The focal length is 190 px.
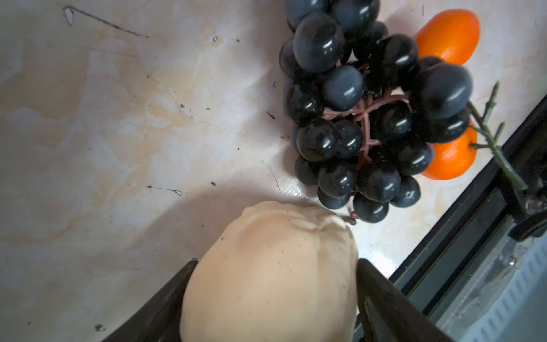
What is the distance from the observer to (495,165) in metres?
0.169

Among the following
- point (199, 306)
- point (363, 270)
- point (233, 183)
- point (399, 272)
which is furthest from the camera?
point (399, 272)

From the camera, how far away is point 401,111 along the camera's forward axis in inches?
3.52

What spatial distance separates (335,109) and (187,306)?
91 millimetres

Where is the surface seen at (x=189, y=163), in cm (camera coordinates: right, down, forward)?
(-4.7, 0.0, 10.5)

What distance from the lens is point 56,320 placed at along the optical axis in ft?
0.309

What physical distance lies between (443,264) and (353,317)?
13.7cm

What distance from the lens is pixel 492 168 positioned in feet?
0.552

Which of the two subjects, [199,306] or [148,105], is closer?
[199,306]

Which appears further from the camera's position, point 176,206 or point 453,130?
point 176,206

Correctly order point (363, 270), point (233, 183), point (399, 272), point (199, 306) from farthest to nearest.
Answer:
point (399, 272) > point (233, 183) > point (363, 270) > point (199, 306)

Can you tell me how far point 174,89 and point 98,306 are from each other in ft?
0.366

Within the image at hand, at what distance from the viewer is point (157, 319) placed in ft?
0.207

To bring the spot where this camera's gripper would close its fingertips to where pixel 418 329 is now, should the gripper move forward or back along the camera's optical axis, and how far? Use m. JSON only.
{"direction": "back", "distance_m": 0.038}

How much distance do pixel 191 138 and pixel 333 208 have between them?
8.7cm

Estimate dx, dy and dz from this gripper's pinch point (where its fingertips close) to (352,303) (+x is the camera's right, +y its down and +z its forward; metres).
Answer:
(0.030, 0.001, -0.020)

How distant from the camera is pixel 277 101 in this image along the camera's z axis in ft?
0.381

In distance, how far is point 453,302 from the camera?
0.521 feet

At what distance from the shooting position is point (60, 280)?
0.093 meters

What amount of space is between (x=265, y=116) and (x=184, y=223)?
0.073 m

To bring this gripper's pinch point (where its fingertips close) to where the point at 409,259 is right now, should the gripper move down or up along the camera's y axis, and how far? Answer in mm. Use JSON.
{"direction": "down", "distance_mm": 20}

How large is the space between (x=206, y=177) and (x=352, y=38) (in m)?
0.093

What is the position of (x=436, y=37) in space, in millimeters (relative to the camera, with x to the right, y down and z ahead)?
(87, -64, 104)

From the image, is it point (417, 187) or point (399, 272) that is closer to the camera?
point (417, 187)

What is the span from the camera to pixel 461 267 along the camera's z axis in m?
0.164

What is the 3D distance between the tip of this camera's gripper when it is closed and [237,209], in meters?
0.039

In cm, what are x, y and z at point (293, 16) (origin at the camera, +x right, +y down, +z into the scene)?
(0.7, -5.5, 7.6)
